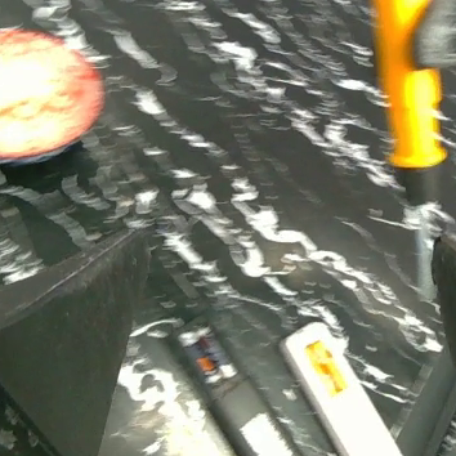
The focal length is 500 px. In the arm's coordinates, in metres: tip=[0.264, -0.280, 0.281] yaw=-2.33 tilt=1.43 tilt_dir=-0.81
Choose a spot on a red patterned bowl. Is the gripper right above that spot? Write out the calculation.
Red patterned bowl: at (14, 95)
Where the gripper would land: (163, 387)
Error right in the image: about -0.158 m
Error up in the image: about 0.218 m
Image right, in the arm's axes = (cos(yaw), sin(yaw)) = (cos(-2.33), sin(-2.33)) = (-0.688, -0.725)
Image up, in the arm's axes = (-sin(yaw), cos(yaw)) = (0.725, -0.688)
Move = error right * image right + error up * image up = -0.158 * (-0.688, -0.725) + 0.218 * (0.725, -0.688) = (0.267, -0.035) m
Target = tip + move = (0.264, -0.280) + (0.267, -0.035) = (0.531, -0.315) m
Length of the move = sqrt(0.267^2 + (-0.035)^2) = 0.269 m
Lined up (within 0.02 m)? 0.269 >= 0.02, so no
